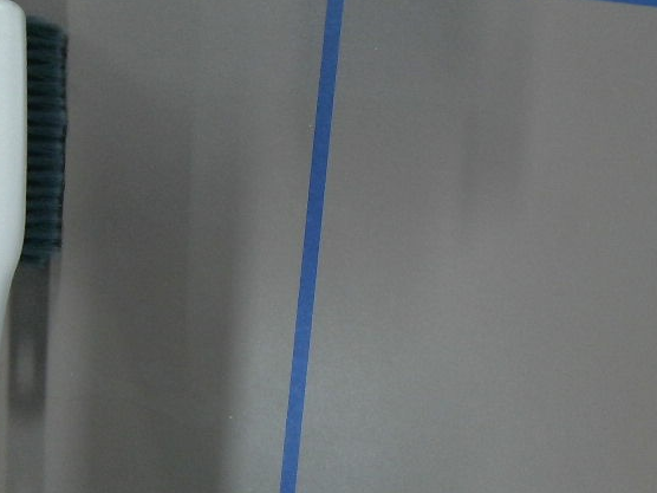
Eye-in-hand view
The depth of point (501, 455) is thirty-five centimetres.
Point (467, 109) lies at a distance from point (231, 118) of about fifteen centimetres.
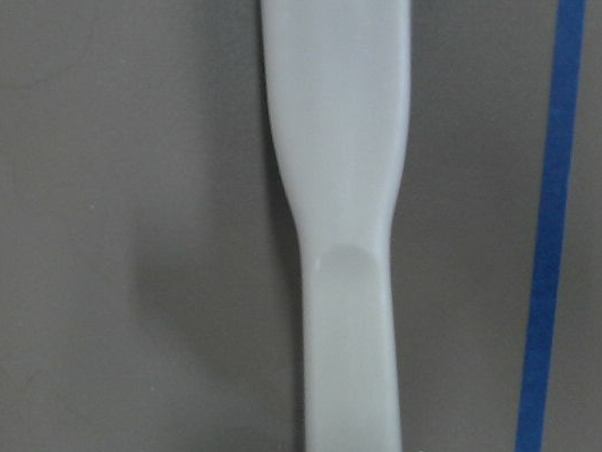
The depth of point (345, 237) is fourteen centimetres.
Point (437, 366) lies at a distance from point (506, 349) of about three centimetres.
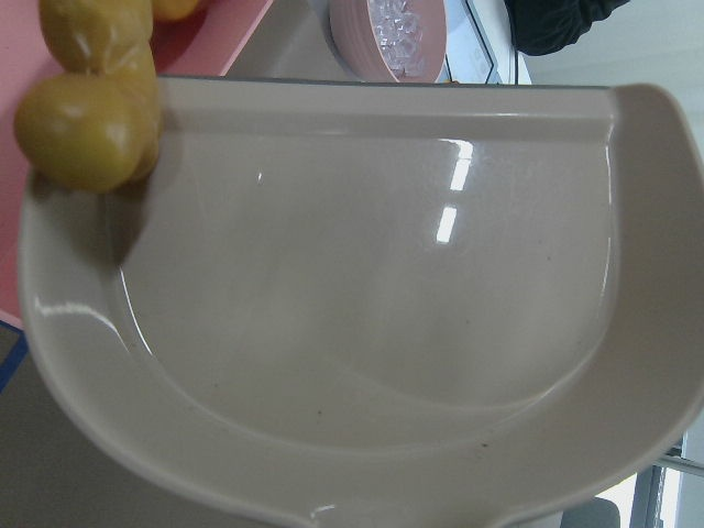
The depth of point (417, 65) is seventy centimetres.
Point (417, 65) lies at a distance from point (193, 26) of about thirty-eight centimetres.
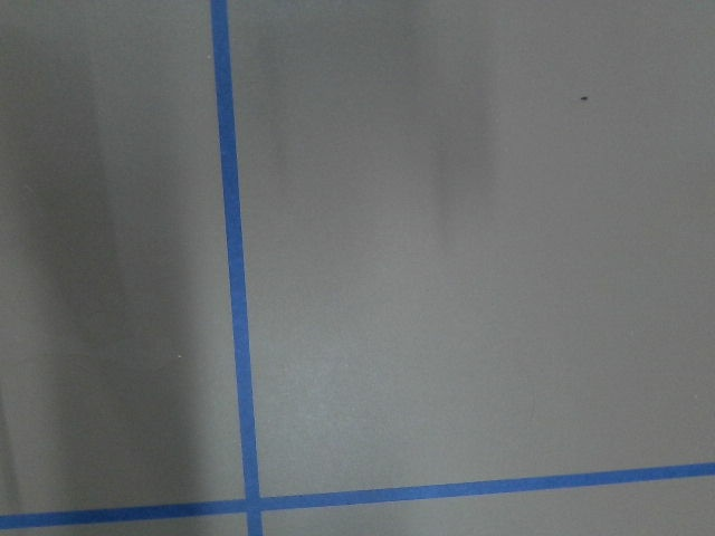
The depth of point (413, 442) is thirty-six centimetres.
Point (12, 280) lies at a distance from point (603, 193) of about thirty-nine centimetres.
